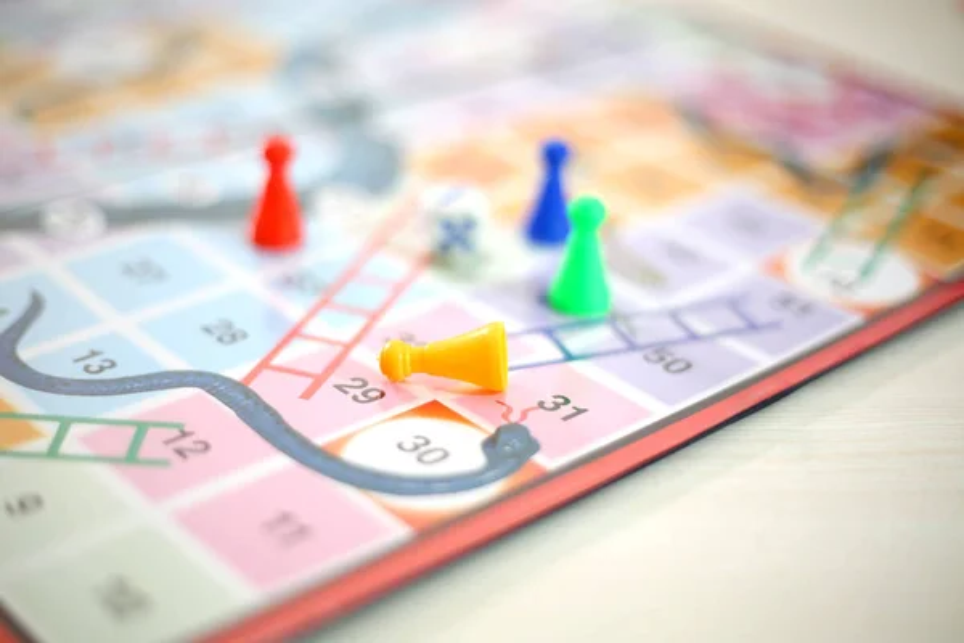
Q1. What's the depth of the white die in this frame?
[A] 60.2 centimetres
[B] 33.3 centimetres
[C] 18.5 centimetres
A1. [B] 33.3 centimetres

Q2. Determine the distance from the white die near 457,222 to the green game pawn near 582,264.
A2. 3.0 centimetres

Q3. How much distance separates the camera from the blue game pawn near 551,200?
[A] 48.5 centimetres
[B] 34.3 centimetres
A3. [B] 34.3 centimetres

